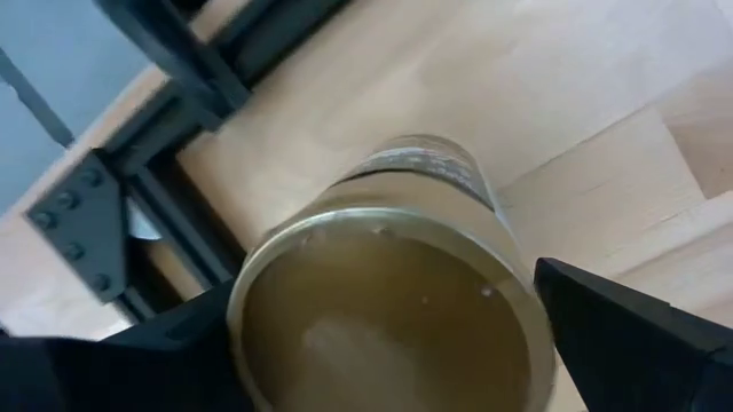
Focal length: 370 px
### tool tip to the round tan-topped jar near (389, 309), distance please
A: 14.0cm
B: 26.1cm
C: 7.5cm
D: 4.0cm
D

